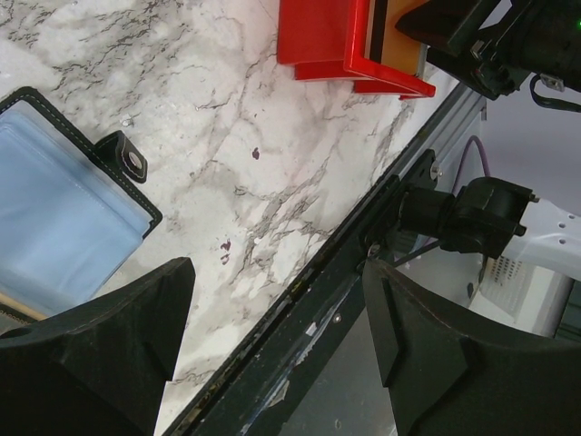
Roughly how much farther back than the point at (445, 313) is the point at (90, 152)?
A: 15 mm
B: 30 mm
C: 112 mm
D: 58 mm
C
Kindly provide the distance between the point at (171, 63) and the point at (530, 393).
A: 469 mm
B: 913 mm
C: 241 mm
C
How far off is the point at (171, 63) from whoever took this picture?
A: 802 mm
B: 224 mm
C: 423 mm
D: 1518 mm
B
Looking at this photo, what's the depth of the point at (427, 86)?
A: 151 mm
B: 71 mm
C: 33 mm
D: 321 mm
D
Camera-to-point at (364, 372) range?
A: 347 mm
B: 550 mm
B
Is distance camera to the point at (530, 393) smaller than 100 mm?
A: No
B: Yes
B
